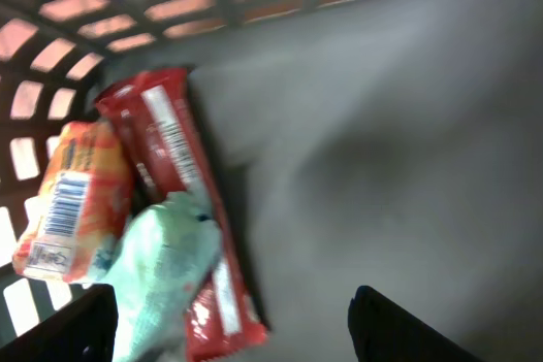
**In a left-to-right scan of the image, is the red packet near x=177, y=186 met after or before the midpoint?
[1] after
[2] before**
2

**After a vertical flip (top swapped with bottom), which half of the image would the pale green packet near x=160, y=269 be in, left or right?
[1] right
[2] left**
2

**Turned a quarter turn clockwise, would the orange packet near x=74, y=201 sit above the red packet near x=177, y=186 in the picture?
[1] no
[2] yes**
2

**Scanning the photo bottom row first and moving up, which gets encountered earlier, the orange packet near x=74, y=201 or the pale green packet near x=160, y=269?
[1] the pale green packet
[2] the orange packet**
1

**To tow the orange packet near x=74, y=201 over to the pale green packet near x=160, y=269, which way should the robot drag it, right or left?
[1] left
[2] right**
2

